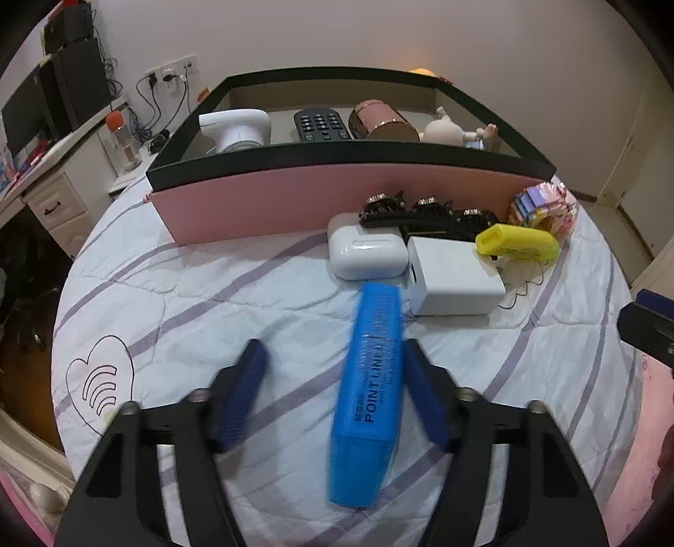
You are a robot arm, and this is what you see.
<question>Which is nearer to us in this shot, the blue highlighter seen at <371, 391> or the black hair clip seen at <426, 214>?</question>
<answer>The blue highlighter.</answer>
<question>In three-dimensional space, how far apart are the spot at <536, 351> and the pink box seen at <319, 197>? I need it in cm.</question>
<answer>Around 15.6 centimeters.</answer>
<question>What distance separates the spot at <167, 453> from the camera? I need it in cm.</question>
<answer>Around 8.1 centimeters.</answer>
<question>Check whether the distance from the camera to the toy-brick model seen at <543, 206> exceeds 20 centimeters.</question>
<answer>No.</answer>
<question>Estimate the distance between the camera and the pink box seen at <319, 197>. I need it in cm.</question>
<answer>Around 14.0 centimeters.</answer>
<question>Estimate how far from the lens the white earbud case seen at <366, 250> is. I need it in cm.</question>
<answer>Around 13.1 centimeters.</answer>
